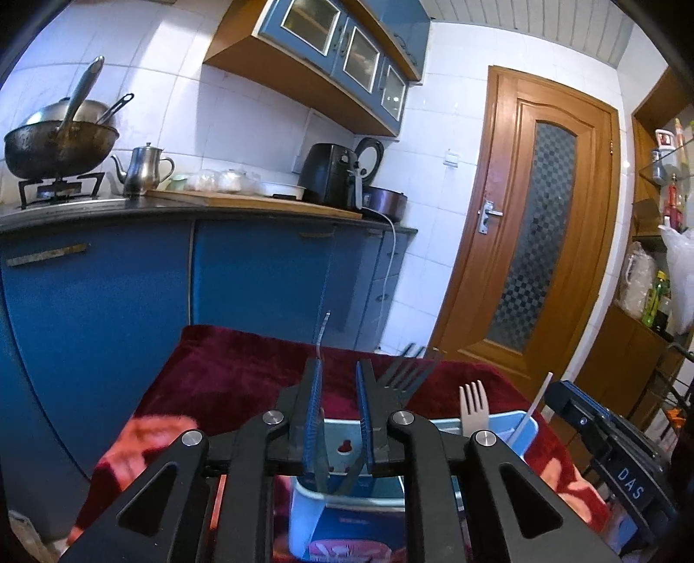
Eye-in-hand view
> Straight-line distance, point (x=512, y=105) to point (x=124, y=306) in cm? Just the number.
178.3
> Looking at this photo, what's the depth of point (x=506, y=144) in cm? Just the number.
104.0
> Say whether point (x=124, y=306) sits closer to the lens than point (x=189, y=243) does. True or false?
True.
